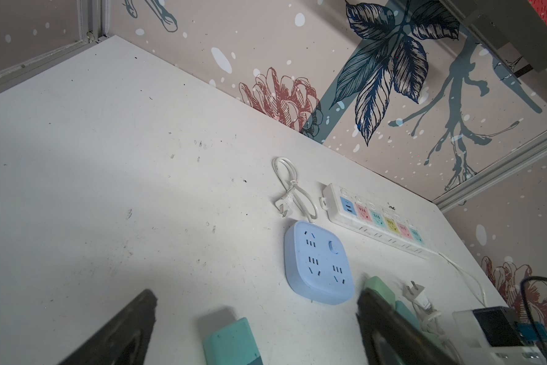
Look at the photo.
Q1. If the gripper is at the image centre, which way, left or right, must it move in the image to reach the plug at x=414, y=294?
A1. right

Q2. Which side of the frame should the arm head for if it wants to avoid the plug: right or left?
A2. left

